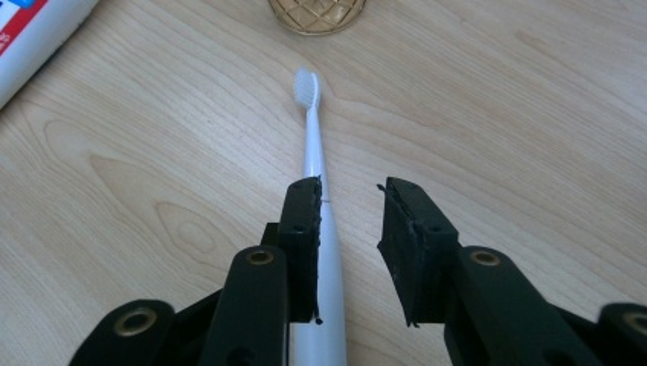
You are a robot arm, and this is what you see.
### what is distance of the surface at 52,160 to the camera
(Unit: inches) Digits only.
8.2

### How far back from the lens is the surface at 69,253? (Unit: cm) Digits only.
19.0

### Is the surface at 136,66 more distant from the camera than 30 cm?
No.

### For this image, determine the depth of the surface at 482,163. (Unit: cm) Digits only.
19.3

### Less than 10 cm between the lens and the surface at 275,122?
No.

